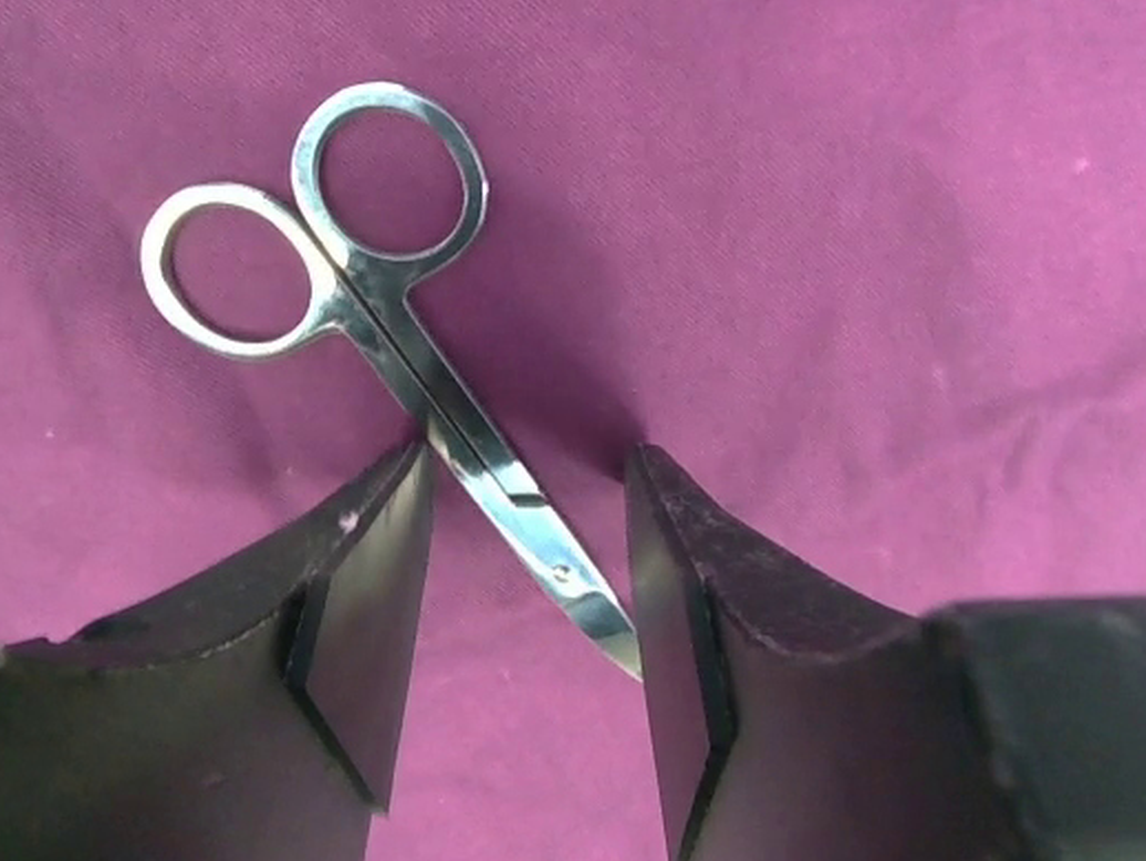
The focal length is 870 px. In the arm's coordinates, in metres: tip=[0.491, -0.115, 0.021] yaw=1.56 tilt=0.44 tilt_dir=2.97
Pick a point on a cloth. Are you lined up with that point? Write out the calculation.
Cloth: at (866, 125)
Going straight down, the gripper lands at: (525, 458)
Gap right in the image ≈ 0.048 m
Gap up in the image ≈ 0.057 m
Image right, in the arm's axes = (cos(yaw), sin(yaw)) = (cos(1.56), sin(1.56)) = (0.011, 1.000)
Image up, in the arm's axes = (-sin(yaw), cos(yaw)) = (-1.000, 0.011)
Move = gap right × image right + gap up × image up = 0.048 × (0.011, 1.000) + 0.057 × (-1.000, 0.011) = (-0.056, 0.049) m
Goal = tip + move = (0.491, -0.115) + (-0.056, 0.049) = (0.435, -0.066) m
Distance to move = √((-0.056)² + 0.049²) = 0.074 m
Lined up (within 0.02 m)? 0.074 ≥ 0.02, so no
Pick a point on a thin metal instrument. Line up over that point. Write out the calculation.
Thin metal instrument: at (363, 284)
Going straight down, the gripper lands at: (525, 458)
Gap right in the image ≈ -0.024 m
Gap up in the image ≈ 0.034 m
Image right, in the arm's axes = (cos(yaw), sin(yaw)) = (cos(1.56), sin(1.56)) = (0.011, 1.000)
Image up, in the arm's axes = (-sin(yaw), cos(yaw)) = (-1.000, 0.011)
Move = gap right × image right + gap up × image up = -0.024 × (0.011, 1.000) + 0.034 × (-1.000, 0.011) = (-0.034, -0.024) m
Goal = tip + move = (0.491, -0.115) + (-0.034, -0.024) = (0.457, -0.139) m
Distance to move = √((-0.034)² + (-0.024)²) = 0.042 m
Lined up before moving (within 0.02 m)? 0.042 ≥ 0.02, so no
